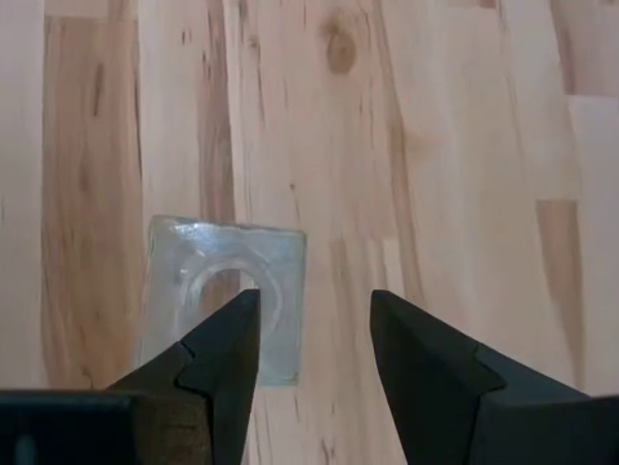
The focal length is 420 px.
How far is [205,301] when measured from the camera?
19.5 cm

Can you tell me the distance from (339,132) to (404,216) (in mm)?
58

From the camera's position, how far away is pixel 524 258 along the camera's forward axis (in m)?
0.252

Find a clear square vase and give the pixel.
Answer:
(217, 291)

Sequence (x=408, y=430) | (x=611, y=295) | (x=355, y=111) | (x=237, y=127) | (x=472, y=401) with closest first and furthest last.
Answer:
(x=472, y=401), (x=408, y=430), (x=237, y=127), (x=355, y=111), (x=611, y=295)

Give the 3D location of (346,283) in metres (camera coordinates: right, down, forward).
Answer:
(0.019, 0.026, 0.217)

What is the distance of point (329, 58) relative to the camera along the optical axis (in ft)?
0.773

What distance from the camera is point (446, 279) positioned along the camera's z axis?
9.25 inches

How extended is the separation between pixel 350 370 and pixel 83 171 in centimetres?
16.1

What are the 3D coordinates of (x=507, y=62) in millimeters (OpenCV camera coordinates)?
(125, -108, 272)

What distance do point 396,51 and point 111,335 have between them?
21.8 cm

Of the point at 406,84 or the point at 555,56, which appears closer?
the point at 406,84

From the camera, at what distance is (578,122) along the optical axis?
28.2 cm

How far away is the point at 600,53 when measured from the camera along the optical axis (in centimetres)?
29.7

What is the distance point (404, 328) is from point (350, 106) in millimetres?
174

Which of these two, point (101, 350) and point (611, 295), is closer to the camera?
point (101, 350)

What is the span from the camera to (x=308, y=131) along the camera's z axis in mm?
225

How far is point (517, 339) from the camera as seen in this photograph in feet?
0.795
